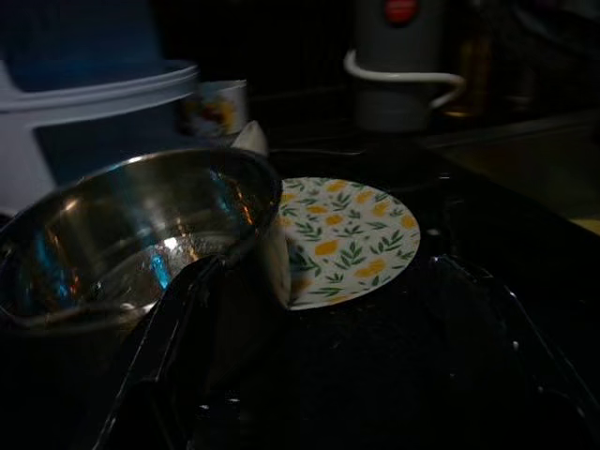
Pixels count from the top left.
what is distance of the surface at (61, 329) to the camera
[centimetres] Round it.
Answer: 14
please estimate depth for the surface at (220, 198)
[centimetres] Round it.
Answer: 25
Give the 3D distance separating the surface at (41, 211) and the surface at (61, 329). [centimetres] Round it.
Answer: 11
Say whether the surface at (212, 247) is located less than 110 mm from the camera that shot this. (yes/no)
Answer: No
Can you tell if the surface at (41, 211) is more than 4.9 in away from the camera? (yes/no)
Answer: Yes
